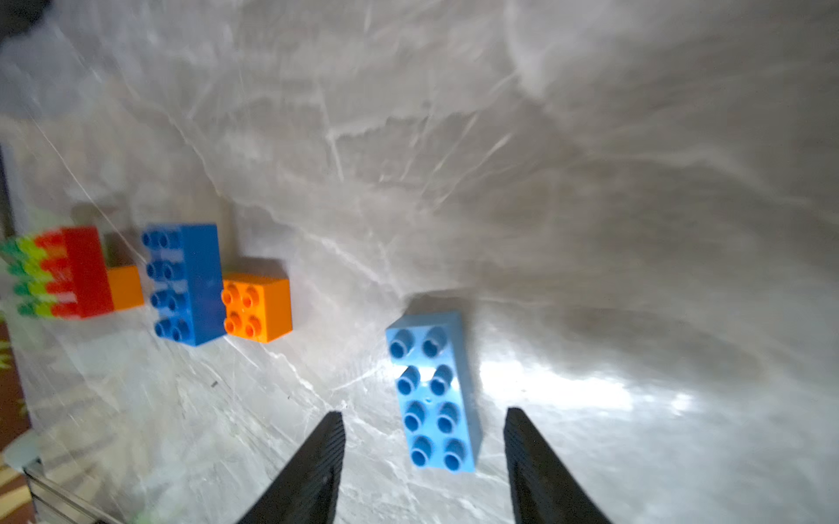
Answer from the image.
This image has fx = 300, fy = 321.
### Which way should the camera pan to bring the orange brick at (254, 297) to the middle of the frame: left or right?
Left.

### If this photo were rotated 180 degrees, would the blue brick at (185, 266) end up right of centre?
Yes.

